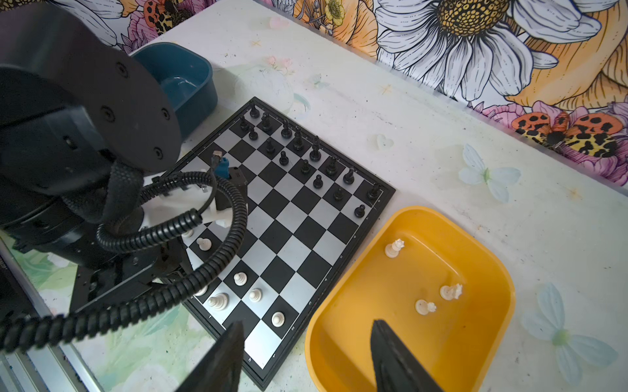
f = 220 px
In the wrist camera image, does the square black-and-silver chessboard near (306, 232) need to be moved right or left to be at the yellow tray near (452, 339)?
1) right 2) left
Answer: 1
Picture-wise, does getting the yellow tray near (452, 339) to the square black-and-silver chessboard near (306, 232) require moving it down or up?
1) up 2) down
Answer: 1
